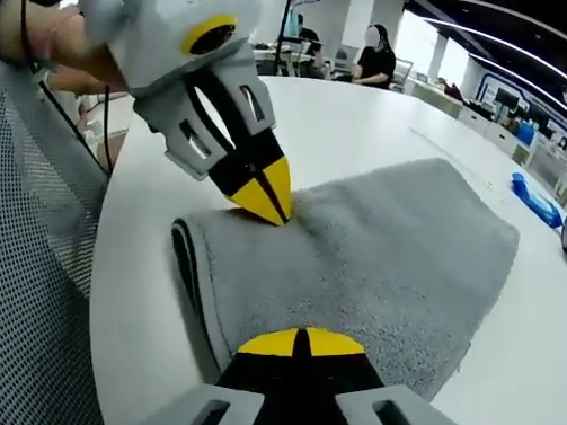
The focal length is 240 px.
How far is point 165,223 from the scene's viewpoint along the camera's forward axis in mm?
180

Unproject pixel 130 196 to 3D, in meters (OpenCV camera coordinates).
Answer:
(-0.151, -0.017, 0.200)

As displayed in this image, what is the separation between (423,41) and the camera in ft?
12.295

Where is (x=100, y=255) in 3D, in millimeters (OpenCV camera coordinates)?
(-145, 31, 146)

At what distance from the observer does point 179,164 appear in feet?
0.437

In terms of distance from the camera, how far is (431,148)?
1.315 feet

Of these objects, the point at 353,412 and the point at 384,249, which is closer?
the point at 353,412

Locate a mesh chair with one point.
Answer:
(11, 299)

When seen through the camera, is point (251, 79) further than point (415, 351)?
Yes

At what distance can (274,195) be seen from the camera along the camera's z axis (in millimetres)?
171

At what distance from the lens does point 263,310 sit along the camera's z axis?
0.419 ft

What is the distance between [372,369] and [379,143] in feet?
1.182

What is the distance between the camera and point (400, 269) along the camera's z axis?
0.152 meters

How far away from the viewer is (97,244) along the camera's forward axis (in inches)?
6.02

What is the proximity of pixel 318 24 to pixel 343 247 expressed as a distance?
4.785m

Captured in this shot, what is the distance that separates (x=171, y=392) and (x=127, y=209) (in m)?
0.163

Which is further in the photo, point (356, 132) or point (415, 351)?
point (356, 132)

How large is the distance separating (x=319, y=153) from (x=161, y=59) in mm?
241
